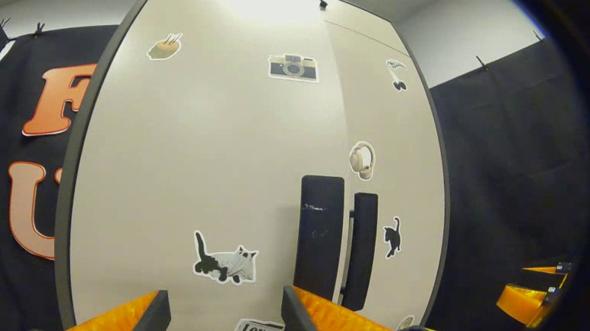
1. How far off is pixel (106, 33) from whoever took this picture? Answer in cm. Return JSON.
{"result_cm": 57.8}
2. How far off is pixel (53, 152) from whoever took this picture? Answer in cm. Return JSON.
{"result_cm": 44.0}
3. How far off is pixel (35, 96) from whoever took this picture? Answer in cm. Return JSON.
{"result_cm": 41.2}
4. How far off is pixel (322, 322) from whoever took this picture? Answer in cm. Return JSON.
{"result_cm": 9.9}
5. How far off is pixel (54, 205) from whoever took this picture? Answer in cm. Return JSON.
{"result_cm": 42.0}
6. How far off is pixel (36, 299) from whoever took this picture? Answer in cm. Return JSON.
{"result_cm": 30.5}
